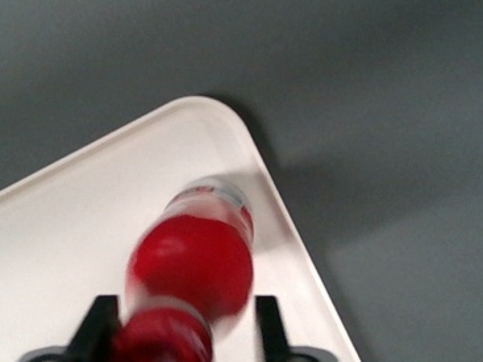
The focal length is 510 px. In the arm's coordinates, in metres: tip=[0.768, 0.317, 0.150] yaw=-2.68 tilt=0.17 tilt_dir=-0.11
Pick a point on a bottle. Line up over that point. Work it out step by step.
Bottle: pixel (188, 271)
Spot straight below the gripper: (179, 322)
Gap right in the image ~ 0.002 m
Gap up in the image ~ 0.015 m
Image right, in the arm's axes = (cos(yaw), sin(yaw)) = (cos(-2.68), sin(-2.68)) = (-0.895, -0.445)
Image up, in the arm's axes = (-sin(yaw), cos(yaw)) = (0.445, -0.895)
Move = gap right * image right + gap up * image up = 0.002 * (-0.895, -0.445) + 0.015 * (0.445, -0.895) = (0.005, -0.014) m
Goal = tip + move = (0.768, 0.317) + (0.005, -0.014) = (0.773, 0.303) m
Distance to move = sqrt(0.005**2 + (-0.014)**2) = 0.015 m
Lined up already (within 0.02 m)? 0.015 < 0.02, so yes
